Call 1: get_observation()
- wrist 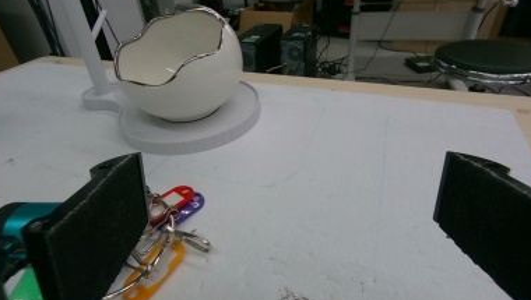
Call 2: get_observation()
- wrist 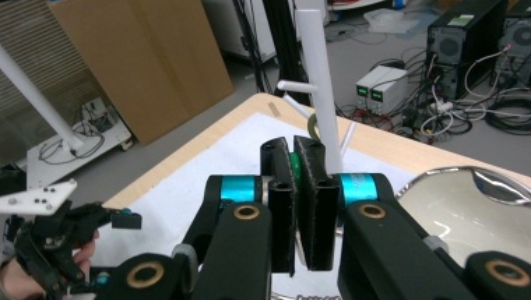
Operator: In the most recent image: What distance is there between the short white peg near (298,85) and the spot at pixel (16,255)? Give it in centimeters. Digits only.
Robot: 35.5
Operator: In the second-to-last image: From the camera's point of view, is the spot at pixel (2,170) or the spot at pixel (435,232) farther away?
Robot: spot at pixel (2,170)
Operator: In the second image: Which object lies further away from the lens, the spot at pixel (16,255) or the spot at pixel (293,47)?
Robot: spot at pixel (293,47)
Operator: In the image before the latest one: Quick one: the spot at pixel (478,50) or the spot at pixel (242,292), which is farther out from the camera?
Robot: spot at pixel (478,50)
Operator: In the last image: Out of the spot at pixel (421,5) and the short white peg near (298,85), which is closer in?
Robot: short white peg near (298,85)
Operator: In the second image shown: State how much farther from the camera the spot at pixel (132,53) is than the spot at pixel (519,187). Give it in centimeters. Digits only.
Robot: 140.3
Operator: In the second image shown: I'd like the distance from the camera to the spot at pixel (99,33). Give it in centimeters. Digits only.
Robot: 150.6
